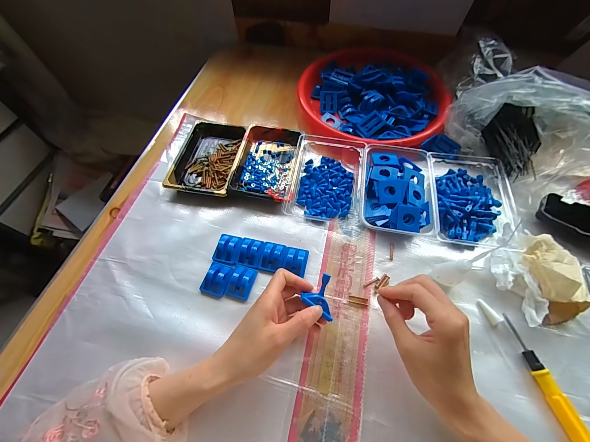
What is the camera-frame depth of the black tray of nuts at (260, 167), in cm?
46.8
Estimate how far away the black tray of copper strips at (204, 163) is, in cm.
47.4
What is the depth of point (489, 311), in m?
0.336
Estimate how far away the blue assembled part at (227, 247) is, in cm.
38.8
